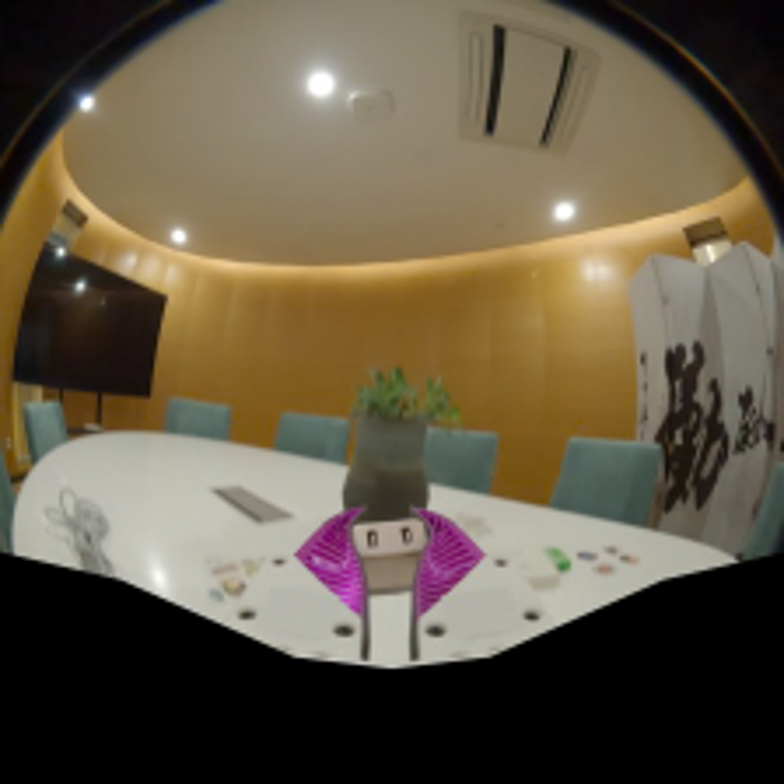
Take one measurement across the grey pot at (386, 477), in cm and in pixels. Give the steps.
Physical span ≈ 15.8 cm
Edges: (351, 469), (425, 469)
Span in the image = 425 − 351 = 74 px
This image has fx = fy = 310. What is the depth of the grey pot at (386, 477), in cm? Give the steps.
Distance = focal length × physical span / span in the image = 310 × 15.8 / 74 = 66.2 cm
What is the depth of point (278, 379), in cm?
323.6
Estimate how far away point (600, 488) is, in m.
1.01
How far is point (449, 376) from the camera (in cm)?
285.0
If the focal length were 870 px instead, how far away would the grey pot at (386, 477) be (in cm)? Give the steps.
Distance = focal length × physical span / span in the image = 870 × 15.8 / 74 = 185.8 cm
